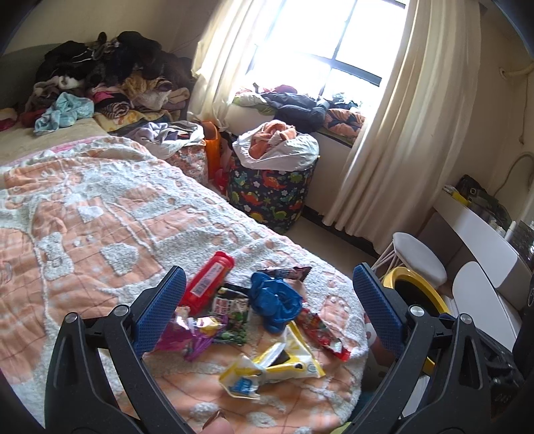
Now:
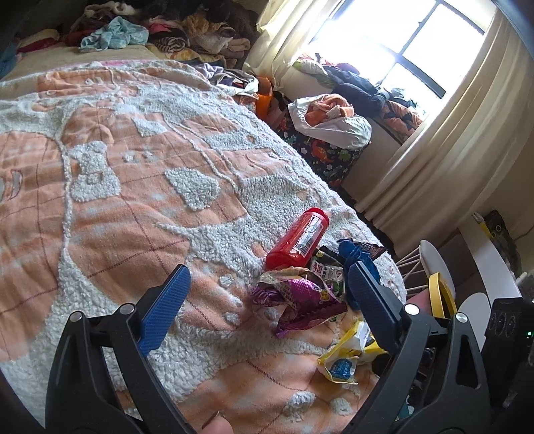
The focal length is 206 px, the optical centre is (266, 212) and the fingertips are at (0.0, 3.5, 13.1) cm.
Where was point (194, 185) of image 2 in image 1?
[120, 255]
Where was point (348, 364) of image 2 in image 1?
[247, 381]
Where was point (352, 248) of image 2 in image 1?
[259, 279]
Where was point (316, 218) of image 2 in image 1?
[217, 261]
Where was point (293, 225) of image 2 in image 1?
[200, 271]
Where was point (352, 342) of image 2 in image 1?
[243, 363]
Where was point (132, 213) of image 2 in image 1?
[81, 283]
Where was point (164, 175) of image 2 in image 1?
[100, 252]
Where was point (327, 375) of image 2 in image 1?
[226, 390]
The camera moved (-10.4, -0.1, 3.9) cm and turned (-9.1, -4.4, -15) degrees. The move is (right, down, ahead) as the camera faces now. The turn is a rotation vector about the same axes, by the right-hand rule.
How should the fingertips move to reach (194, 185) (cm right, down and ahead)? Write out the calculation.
In image 1: (120, 255)
Lens distortion: too large to triangulate
Depth ≈ 18.8 cm
Right of the camera ≈ -6.9 cm
Down from the camera ≈ -2.7 cm
Offset = (right, down, depth) - fingertips = (-6.9, -2.7, 18.8) - (0.0, 3.5, 13.1) = (-6.9, -6.2, 5.7) cm
Between the fingers? no
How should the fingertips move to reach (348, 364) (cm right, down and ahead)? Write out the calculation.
In image 1: (247, 381)
Lens distortion: too large to triangulate
Depth ≈ 11.9 cm
Right of the camera ≈ 6.4 cm
Down from the camera ≈ 11.8 cm
Offset = (right, down, depth) - fingertips = (6.4, 11.8, 11.9) - (0.0, 3.5, 13.1) = (6.4, 8.3, -1.2) cm
Between the fingers? no
